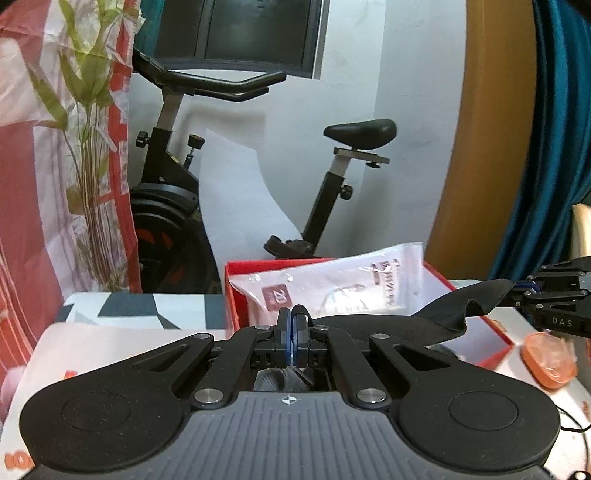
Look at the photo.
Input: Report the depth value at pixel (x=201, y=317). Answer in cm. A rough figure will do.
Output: 42
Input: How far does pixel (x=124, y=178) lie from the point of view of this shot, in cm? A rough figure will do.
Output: 64
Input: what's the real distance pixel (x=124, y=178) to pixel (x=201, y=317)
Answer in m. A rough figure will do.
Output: 0.48
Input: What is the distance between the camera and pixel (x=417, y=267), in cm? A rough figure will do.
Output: 39
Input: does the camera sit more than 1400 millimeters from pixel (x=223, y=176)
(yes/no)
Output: no
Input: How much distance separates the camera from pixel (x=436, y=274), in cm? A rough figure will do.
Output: 38
